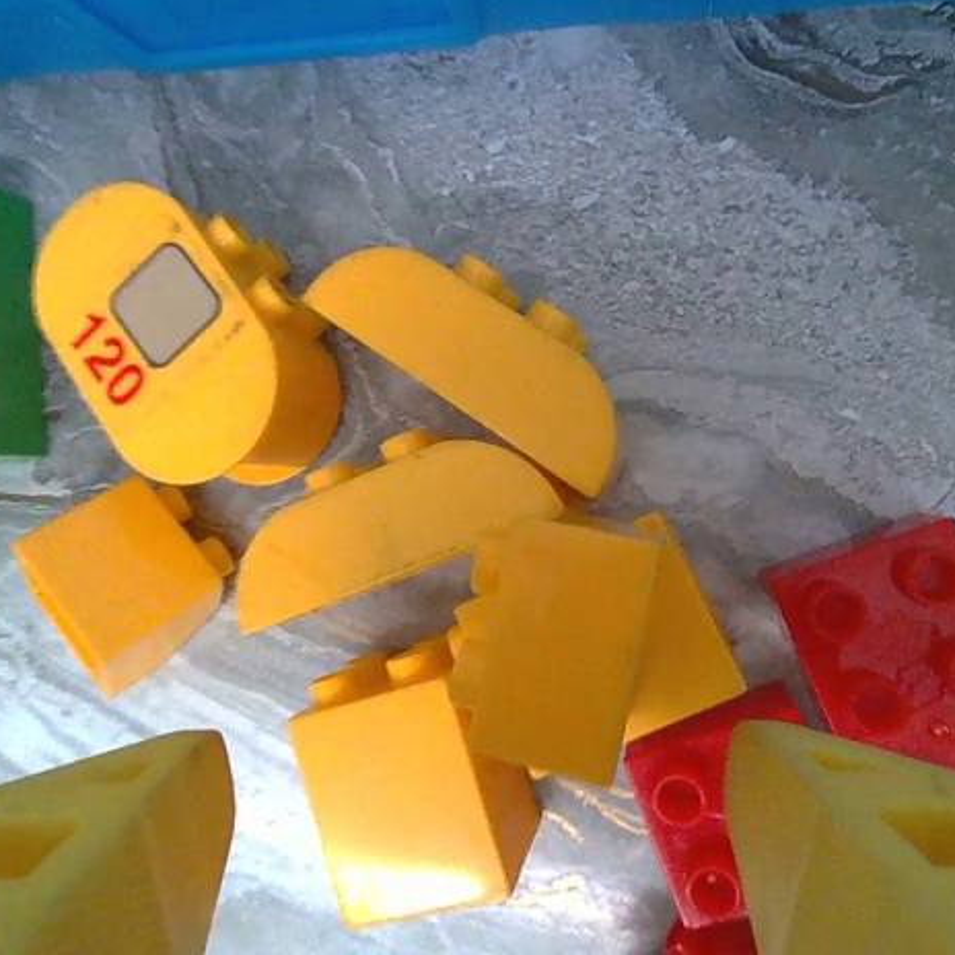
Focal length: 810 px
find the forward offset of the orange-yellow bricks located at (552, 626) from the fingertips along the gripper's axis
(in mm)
14 millimeters.

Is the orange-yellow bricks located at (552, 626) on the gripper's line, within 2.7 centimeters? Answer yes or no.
Yes.

